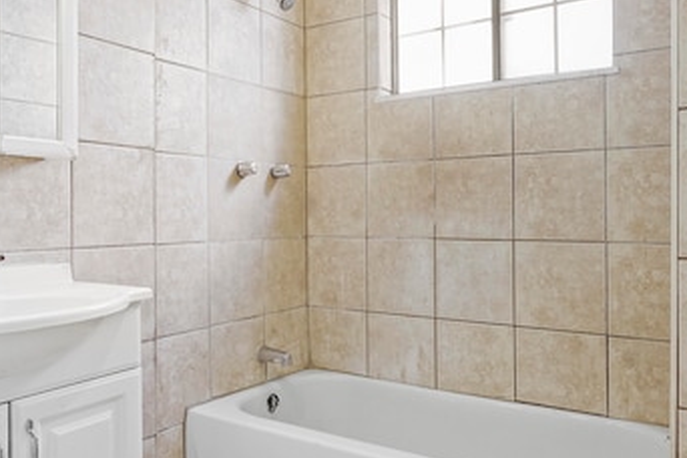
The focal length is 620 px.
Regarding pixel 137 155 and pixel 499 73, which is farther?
pixel 499 73

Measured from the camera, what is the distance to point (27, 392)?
1.42 meters

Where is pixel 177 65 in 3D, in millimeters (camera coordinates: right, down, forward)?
(-625, -616, 2297)

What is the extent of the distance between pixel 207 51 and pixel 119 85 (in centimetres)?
48

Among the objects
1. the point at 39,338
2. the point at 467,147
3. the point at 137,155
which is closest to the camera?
the point at 39,338

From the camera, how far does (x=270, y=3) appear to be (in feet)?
8.97

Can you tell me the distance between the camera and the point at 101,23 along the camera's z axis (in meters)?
2.00

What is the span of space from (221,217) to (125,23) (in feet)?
2.71

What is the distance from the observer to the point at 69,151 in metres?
1.86

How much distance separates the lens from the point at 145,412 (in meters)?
2.19

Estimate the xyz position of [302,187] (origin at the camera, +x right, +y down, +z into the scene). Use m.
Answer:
(-0.20, -0.20, 2.95)

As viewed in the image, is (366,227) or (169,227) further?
(366,227)

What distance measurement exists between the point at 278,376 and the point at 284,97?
128 centimetres

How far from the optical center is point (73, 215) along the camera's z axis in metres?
1.92

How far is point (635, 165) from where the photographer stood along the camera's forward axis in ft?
7.12

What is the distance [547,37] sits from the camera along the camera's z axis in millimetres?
2504

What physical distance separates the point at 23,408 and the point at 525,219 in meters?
1.80

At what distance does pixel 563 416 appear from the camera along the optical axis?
7.55ft

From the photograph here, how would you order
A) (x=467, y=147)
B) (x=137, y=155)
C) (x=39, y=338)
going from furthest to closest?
1. (x=467, y=147)
2. (x=137, y=155)
3. (x=39, y=338)

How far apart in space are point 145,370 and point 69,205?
0.66m

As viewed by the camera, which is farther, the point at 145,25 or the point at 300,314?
the point at 300,314

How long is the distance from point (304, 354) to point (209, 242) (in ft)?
2.70

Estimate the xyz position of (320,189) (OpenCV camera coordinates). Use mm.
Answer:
(-112, -187, 2924)
